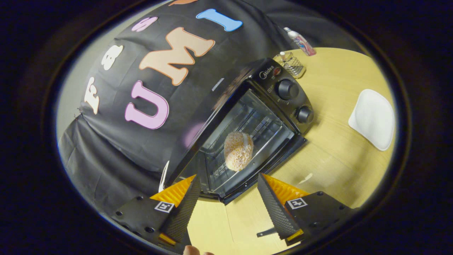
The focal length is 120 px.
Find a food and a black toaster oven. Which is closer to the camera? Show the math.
Food: pixel (238, 145), depth: about 19.8 cm
Black toaster oven: pixel (263, 93), depth: about 15.0 cm
Depths: 15.0 < 19.8
Closer to the camera: black toaster oven
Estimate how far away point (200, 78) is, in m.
0.543
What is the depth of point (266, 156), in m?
0.237
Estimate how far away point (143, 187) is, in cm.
57.8
